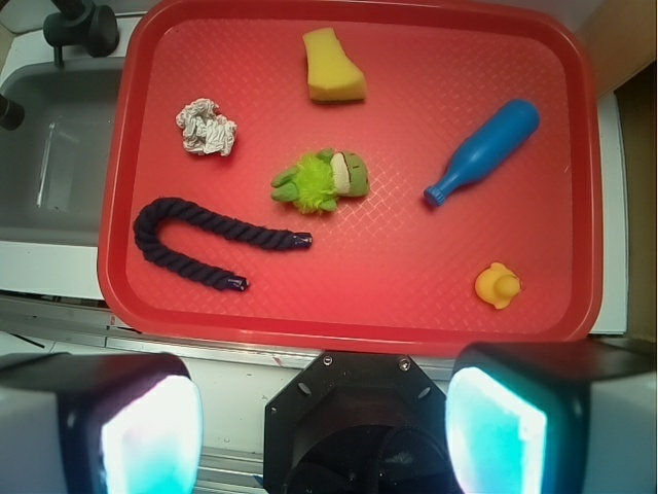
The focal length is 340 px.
the sponge at pixel x=333, y=67 range from camera: 26.9 cm
camera range to the spot at pixel x=253, y=225: 27.7 cm
dist the sponge at pixel x=333, y=67 to the tray at pixel x=575, y=134: 22.0 cm
the spot at pixel x=166, y=37 depth: 30.5 cm
distance the spot at pixel x=344, y=215 to the spot at pixel x=593, y=203: 20.9 cm
the tray at pixel x=575, y=134 depth estimate: 28.0 cm
direct distance the spot at pixel x=178, y=239–the spot at pixel x=89, y=18: 22.3 cm
